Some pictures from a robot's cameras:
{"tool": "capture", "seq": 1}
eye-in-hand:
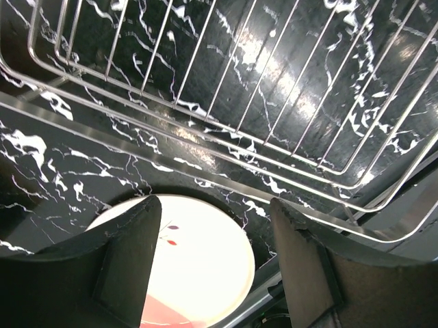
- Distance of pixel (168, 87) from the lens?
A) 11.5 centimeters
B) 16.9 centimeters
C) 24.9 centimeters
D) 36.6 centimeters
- C
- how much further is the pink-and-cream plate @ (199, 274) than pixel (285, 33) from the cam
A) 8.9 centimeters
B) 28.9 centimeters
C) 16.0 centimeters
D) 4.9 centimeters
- A
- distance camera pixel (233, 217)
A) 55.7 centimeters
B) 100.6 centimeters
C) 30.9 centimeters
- C
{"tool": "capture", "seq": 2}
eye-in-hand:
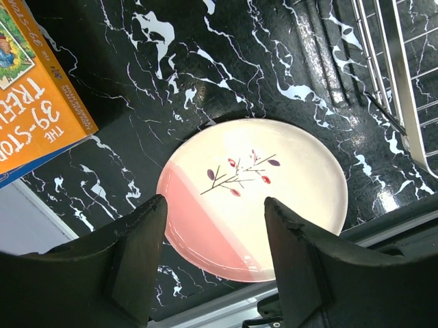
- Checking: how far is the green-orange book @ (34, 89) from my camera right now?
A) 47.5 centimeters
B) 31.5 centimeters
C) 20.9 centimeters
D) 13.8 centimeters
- C
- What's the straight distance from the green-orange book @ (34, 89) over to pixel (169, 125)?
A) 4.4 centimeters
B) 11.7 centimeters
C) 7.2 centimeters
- B
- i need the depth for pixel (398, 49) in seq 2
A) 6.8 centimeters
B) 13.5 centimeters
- B
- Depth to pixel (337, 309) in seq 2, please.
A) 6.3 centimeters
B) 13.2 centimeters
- A
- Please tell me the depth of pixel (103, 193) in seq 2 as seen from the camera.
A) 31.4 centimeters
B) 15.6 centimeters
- A
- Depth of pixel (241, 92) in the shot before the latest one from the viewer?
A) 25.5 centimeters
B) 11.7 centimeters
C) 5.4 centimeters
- A
